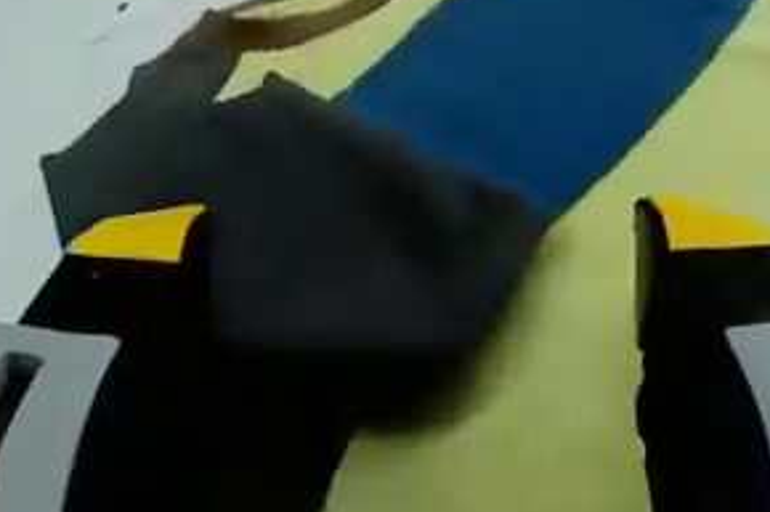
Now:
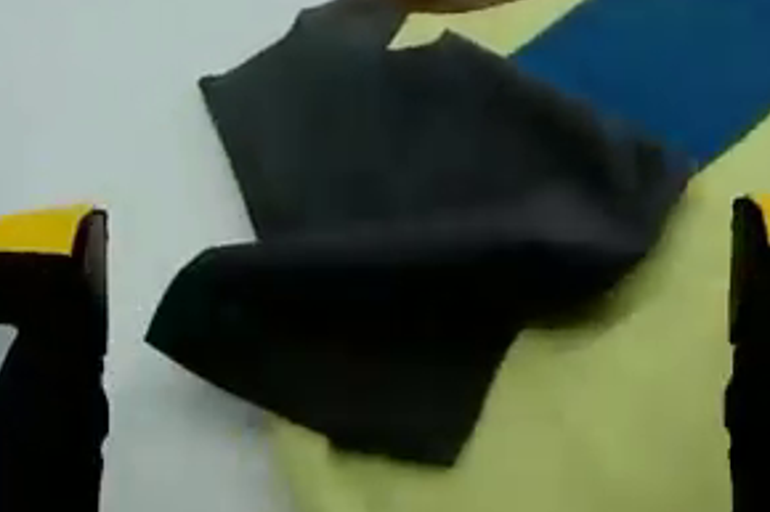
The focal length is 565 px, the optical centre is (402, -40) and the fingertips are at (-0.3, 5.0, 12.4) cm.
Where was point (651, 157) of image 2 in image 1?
[501, 206]
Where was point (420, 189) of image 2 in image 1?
[241, 267]
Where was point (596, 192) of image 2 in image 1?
[430, 256]
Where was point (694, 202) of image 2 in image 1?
[563, 245]
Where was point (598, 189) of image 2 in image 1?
[433, 252]
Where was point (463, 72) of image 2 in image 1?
[283, 122]
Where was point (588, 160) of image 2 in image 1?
[421, 216]
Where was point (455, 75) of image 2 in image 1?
[276, 126]
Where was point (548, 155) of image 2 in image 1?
[376, 213]
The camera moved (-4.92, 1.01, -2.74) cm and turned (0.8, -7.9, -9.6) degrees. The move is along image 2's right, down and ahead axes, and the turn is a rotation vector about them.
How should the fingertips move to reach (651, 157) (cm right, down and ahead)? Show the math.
Match in image 1: (501, 206)
Lens distortion: too large to triangulate
Estimated depth ~ 16.7 cm
Right of the camera ~ 8.3 cm
Down from the camera ~ 6.6 cm
Offset = (right, down, depth) - fingertips = (8.3, 6.6, 16.7) - (-0.3, 5.0, 12.4) = (8.6, 1.6, 4.3) cm
Between the fingers? no
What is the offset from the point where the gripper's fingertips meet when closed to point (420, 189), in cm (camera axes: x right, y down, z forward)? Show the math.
Match in image 1: (241, 267)
Lens distortion: too large to triangulate
Estimated depth ~ 18.1 cm
Right of the camera ~ 0.6 cm
Down from the camera ~ 7.8 cm
Offset = (right, down, depth) - fingertips = (0.6, 7.8, 18.1) - (-0.3, 5.0, 12.4) = (0.9, 2.8, 5.7) cm
Between the fingers? no
